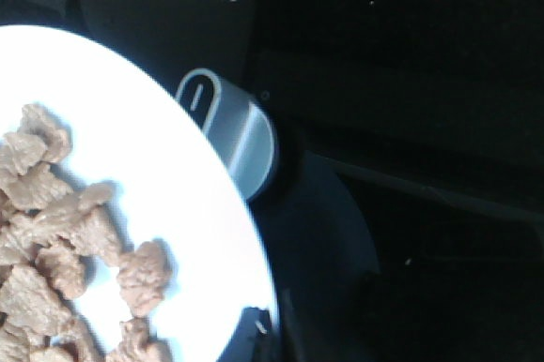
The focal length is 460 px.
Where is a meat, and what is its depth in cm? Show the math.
Pixel: (143, 277)
Edges: (130, 252), (158, 302)
Apparent size = √((158 - 130)² + (302 - 252)²) = 57 px
Physical size ≈ 1.8 cm
Distance from the camera = focal length × physical size / apparent size = 460 × 1.8 / 57 = 14.5 cm
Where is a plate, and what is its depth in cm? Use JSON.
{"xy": [134, 138], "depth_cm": 14.1}
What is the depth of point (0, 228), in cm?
16.8
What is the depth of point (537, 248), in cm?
13.7
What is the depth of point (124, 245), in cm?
15.2
